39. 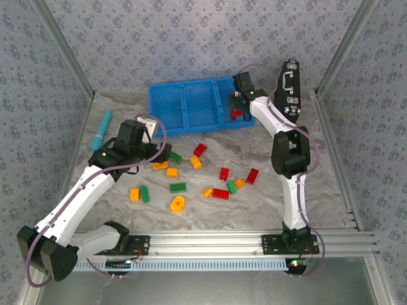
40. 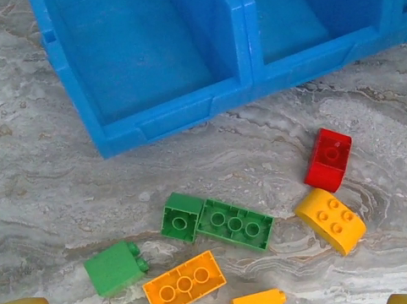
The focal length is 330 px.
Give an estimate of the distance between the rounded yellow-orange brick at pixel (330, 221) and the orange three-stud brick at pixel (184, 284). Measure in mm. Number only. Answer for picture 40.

141

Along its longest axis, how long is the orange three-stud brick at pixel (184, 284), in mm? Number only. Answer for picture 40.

65

